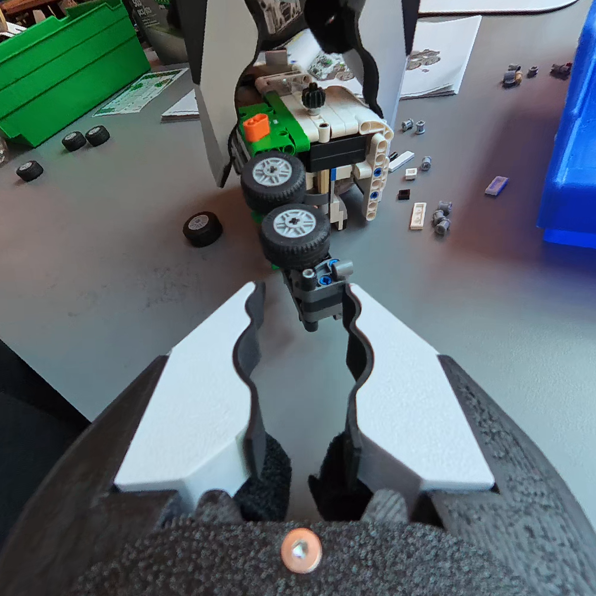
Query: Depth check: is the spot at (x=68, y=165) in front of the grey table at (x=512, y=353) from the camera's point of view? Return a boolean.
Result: false
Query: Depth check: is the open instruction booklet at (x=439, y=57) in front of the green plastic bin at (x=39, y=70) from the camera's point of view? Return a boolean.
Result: true
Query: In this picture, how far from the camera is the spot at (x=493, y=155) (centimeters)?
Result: 25.2 cm
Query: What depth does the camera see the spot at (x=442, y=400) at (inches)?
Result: 3.0 in
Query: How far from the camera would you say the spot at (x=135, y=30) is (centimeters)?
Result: 63.3 cm
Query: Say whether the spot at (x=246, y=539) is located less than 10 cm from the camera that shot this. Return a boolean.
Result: true
